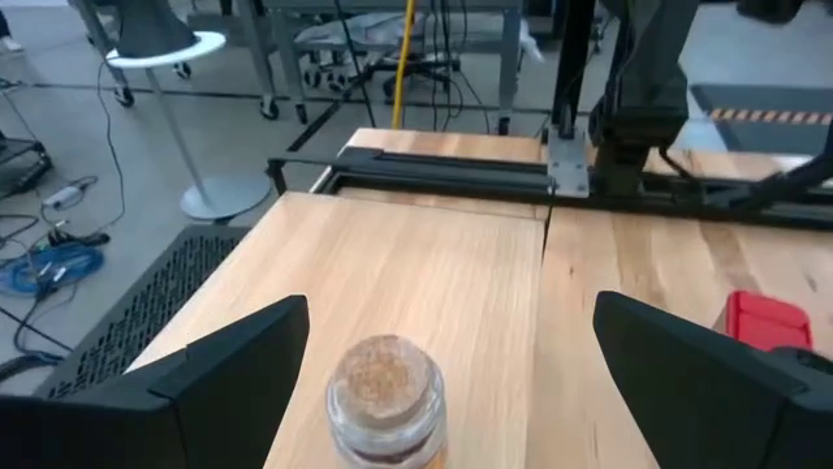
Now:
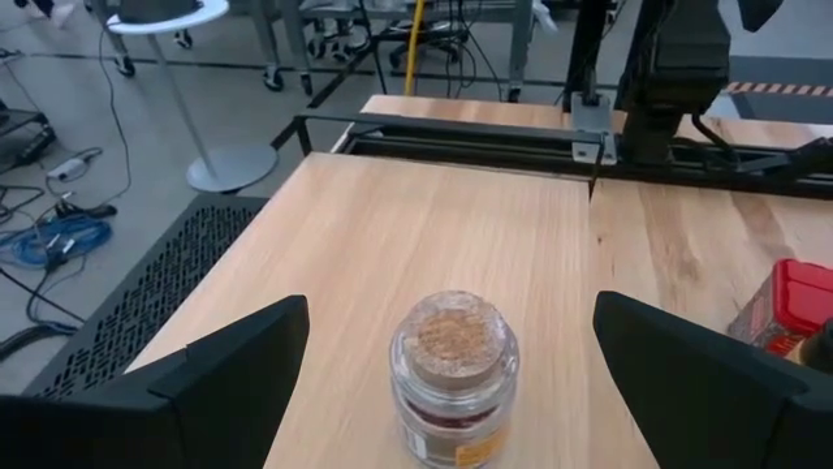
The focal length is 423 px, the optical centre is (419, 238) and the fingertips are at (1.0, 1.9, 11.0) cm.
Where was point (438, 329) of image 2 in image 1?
[367, 372]
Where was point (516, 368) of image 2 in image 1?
[440, 406]
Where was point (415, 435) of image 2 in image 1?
out of view
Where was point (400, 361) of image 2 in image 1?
[334, 401]
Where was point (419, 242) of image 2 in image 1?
[381, 280]
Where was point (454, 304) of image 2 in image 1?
[385, 348]
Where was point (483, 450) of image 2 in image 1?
out of view
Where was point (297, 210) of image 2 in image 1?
[269, 247]
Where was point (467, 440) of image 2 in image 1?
out of view
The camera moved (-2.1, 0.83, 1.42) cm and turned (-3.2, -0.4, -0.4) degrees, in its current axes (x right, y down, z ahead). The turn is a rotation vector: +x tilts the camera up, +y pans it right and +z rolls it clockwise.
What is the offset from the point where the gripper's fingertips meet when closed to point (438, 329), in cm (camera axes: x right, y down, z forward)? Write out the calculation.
Match in image 1: (367, 372)
Lens distortion: small
Without the rotation = (367, 372) rotated by (3.2, 0.4, 0.4) degrees = (370, 346)
Parallax in x = 370 - 438 = -68 px
Pixels from centre = 370 - 419 = -49 px
Depth = (focal length * move right - pixels from centre * move ahead) / parallax = (423 * (-2.1) - (-49) * 1.42) / (-68) = (-888.3 - (-69.58)) / (-68) = -818.72 / (-68) = 12.0 cm
Right of the camera = (x - centre x) * depth / focal length = (438 - 419) * 12.0 / 423 = 0.5 cm
Down from the camera = (y - centre y) * depth / focal length = (329 - 238) * 12.0 / 423 = 2.6 cm
From the fingertips = (right, down, depth) - fingertips = (0.5, 2.6, 12.0) - (1.0, 1.9, 11.0) = (-0.5, 0.7, 1.0) cm
Would closing now pinch that exact spot? maybe
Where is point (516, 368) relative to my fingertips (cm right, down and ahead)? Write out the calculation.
Match in image 1: (440, 406)
Lens distortion: small
Without the rotation = (440, 406) rotated by (3.2, 0.4, 0.4) degrees = (441, 379)
Parallax in x = 441 - 516 = -75 px
Pixels from centre = 441 - 419 = 22 px
Depth = (focal length * move right - pixels from centre * move ahead) / parallax = (423 * (-2.1) - 22 * 1.42) / (-75) = (-888.3 - 31.24) / (-75) = -919.54 / (-75) = 12.3 cm
Right of the camera = (x - centre x) * depth / focal length = (516 - 419) * 12.3 / 423 = 2.8 cm
Down from the camera = (y - centre y) * depth / focal length = (368 - 238) * 12.3 / 423 = 3.8 cm
From the fingertips = (right, down, depth) - fingertips = (2.8, 3.8, 12.3) - (1.0, 1.9, 11.0) = (1.8, 1.9, 1.3) cm
Would closing now pinch that exact spot? no
